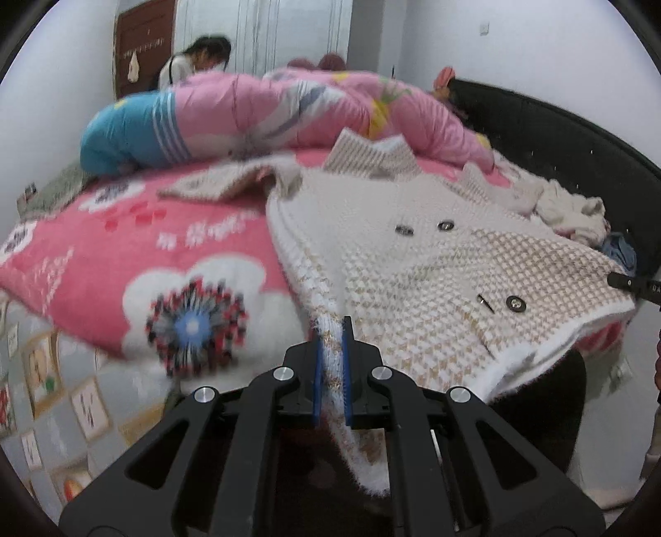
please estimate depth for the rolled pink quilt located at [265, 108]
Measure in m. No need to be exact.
Maybe 0.60 meters.
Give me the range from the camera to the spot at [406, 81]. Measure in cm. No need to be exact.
It's roughly 206 centimeters from the lens.
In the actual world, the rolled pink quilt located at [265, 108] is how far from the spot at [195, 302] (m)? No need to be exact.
They're about 0.59 meters apart.
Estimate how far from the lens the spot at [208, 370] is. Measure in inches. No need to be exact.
9 inches or so.
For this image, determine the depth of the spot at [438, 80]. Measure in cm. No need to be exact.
134 centimeters or so.
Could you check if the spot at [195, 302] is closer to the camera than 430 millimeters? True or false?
true
